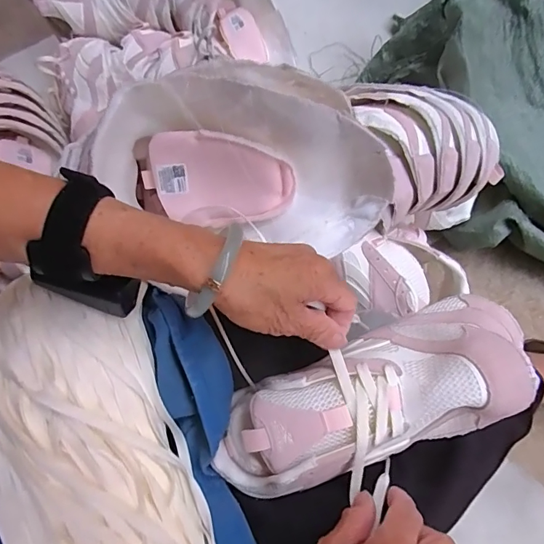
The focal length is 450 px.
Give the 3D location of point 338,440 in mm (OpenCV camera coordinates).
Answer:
(47, 119, 319)

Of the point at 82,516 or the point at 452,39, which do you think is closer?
the point at 82,516

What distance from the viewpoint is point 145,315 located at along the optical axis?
0.345 m

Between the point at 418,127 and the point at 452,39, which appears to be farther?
the point at 452,39

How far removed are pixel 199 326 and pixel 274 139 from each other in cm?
15.5

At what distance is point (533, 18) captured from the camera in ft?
2.069

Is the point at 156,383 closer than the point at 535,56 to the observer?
Yes

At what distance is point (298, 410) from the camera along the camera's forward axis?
32.3cm

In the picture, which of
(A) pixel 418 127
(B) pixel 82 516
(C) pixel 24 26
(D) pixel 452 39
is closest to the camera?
(B) pixel 82 516

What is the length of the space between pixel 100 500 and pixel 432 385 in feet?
0.777

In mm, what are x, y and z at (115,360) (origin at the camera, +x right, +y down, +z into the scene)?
(-114, 64, 328)

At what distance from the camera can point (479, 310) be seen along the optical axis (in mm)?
371

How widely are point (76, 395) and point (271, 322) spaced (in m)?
0.150

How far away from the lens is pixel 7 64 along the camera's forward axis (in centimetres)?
90.0

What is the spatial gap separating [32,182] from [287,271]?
0.157 meters

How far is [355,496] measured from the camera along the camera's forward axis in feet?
1.064

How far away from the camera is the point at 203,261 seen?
10.33 inches

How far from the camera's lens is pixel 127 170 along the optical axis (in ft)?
1.265

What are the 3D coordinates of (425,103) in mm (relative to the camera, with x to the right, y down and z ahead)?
(172, -189, 505)

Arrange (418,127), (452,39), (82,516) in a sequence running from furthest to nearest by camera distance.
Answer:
(452,39), (418,127), (82,516)

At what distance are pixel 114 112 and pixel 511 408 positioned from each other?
0.354 m

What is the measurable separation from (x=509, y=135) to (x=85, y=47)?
67.9 centimetres

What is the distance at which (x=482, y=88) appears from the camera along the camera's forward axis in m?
0.639
